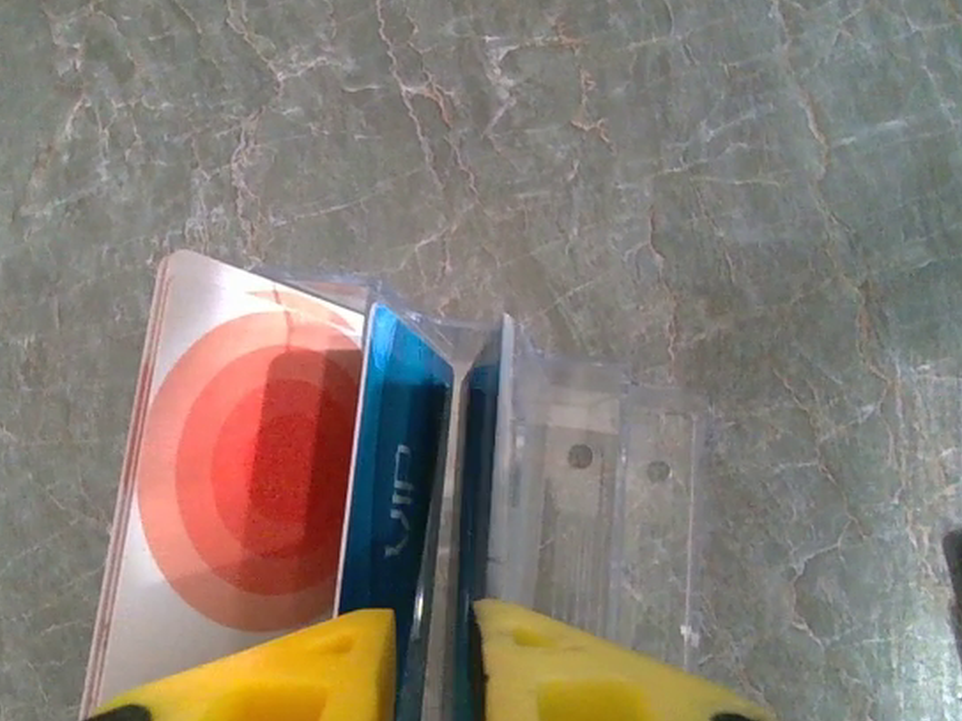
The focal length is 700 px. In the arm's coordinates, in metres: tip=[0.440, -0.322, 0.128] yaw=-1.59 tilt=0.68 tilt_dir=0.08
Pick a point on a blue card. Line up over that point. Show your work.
Blue card: pixel (398, 486)
Going straight down, the gripper lands at: (462, 589)
Error right in the picture ≈ -0.007 m
Error up in the picture ≈ 0.024 m
Picture right, in the arm's axes = (cos(yaw), sin(yaw)) = (cos(-1.59), sin(-1.59)) = (-0.019, -1.000)
Picture up, in the arm's axes = (-sin(yaw), cos(yaw)) = (1.000, -0.019)
Move = error right × picture right + error up × picture up = -0.007 × (-0.019, -1.000) + 0.024 × (1.000, -0.019) = (0.024, 0.007) m
Target = tip + move = (0.440, -0.322) + (0.024, 0.007) = (0.464, -0.315) m
Length of the move = √(0.024² + 0.007²) = 0.025 m
Lined up before moving (within 0.02 m)? 0.025 ≥ 0.02, so no
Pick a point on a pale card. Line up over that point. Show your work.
Pale card: pixel (239, 469)
Going straight down, the gripper lands at: (462, 589)
Error right in the picture ≈ -0.029 m
Error up in the picture ≈ 0.025 m
Picture right, in the arm's axes = (cos(yaw), sin(yaw)) = (cos(-1.59), sin(-1.59)) = (-0.019, -1.000)
Picture up, in the arm's axes = (-sin(yaw), cos(yaw)) = (1.000, -0.019)
Move = error right × picture right + error up × picture up = -0.029 × (-0.019, -1.000) + 0.025 × (1.000, -0.019) = (0.026, 0.029) m
Target = tip + move = (0.440, -0.322) + (0.026, 0.029) = (0.466, -0.293) m
Length of the move = √(0.026² + 0.029²) = 0.039 m
Lined up before moving (within 0.02 m)? 0.039 ≥ 0.02, so no
